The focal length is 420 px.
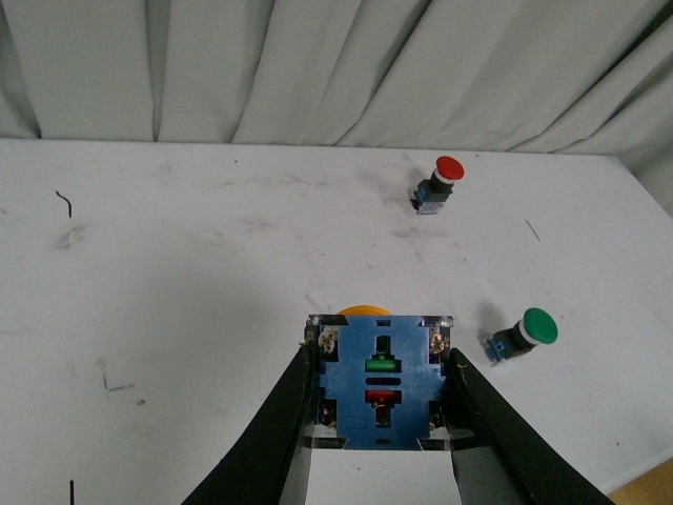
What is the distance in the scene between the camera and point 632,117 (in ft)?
2.232

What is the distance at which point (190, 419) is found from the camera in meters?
0.324

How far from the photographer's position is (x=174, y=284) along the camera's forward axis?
1.263 feet

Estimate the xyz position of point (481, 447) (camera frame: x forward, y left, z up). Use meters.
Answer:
(0.075, -0.026, -0.034)

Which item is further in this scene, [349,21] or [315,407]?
[349,21]

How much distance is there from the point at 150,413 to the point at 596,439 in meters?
0.436

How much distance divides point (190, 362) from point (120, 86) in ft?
0.855

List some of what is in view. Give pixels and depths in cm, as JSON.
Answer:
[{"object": "yellow button", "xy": [382, 381], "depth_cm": 9.3}]

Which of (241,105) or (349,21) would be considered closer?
(349,21)

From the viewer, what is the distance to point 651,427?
466 mm

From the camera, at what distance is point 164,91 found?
1.328ft

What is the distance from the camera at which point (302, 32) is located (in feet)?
1.228

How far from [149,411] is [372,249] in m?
0.283

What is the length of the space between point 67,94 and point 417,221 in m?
0.402

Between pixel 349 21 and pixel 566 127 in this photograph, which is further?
pixel 566 127

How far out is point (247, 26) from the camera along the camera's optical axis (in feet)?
1.222

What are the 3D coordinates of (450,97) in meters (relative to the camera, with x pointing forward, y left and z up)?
(0.530, -0.143, 0.204)

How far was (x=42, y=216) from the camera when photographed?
1.245ft
